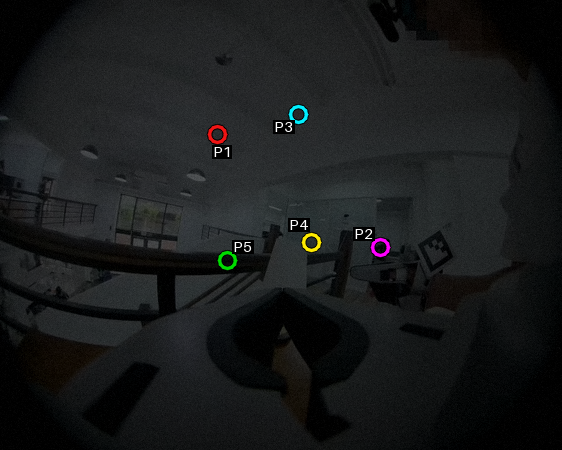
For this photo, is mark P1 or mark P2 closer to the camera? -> mark P1
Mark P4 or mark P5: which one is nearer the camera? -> mark P5
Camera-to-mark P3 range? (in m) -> 2.19
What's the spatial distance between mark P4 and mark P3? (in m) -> 3.25
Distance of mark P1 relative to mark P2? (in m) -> 5.75
